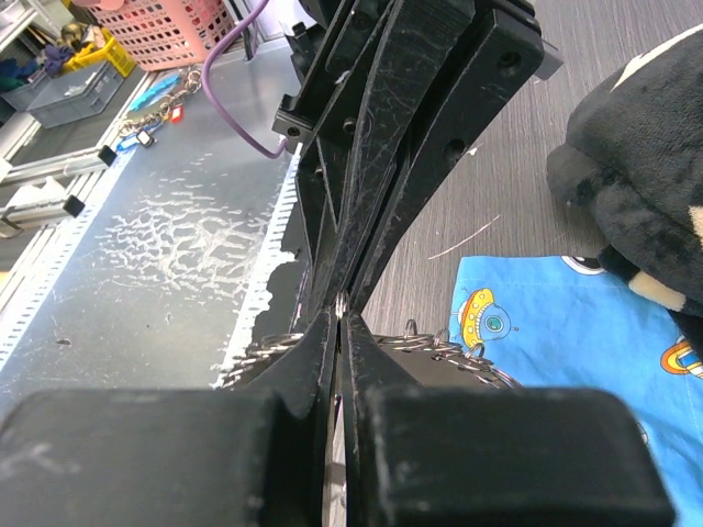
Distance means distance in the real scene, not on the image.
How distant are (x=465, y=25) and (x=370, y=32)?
0.117ft

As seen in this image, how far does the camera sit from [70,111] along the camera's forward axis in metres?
3.062

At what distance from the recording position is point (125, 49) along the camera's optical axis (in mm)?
868

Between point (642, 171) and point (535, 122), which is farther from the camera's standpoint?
point (535, 122)

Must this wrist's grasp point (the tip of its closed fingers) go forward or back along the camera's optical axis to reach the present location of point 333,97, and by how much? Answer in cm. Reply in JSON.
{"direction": "forward", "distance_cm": 2.7}

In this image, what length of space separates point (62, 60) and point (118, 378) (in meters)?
3.639

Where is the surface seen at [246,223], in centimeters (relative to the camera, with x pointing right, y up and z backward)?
(-12.1, 5.5, -52.8)

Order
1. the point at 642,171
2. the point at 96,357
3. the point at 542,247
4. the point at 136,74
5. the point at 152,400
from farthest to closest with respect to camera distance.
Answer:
the point at 136,74, the point at 96,357, the point at 542,247, the point at 642,171, the point at 152,400

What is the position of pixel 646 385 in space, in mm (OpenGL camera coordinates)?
(204, -80, -289)

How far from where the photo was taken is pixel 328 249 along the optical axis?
0.551 feet

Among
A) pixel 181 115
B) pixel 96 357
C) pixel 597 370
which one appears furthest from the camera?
pixel 181 115

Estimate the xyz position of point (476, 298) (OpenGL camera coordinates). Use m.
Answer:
(0.109, -0.025, -0.360)

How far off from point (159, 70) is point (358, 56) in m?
0.899

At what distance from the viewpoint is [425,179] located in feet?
0.514

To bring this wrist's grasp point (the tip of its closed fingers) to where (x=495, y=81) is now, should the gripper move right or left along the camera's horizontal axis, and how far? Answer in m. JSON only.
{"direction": "right", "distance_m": 0.052}

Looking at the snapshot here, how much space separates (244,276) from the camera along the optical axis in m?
0.480

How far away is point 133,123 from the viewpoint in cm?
78.2

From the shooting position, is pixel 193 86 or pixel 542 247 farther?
pixel 193 86

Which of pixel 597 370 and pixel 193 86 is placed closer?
pixel 597 370

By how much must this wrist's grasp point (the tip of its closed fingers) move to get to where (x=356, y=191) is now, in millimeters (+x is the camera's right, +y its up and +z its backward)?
(6, 45, -2)

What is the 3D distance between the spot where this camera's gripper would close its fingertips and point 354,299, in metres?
0.015

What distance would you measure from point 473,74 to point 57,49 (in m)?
4.042

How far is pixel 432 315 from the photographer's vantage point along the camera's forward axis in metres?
0.377

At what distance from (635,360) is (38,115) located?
12.888 ft

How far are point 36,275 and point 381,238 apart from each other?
0.668 metres

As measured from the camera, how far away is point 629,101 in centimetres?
27.2

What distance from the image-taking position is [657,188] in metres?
0.258
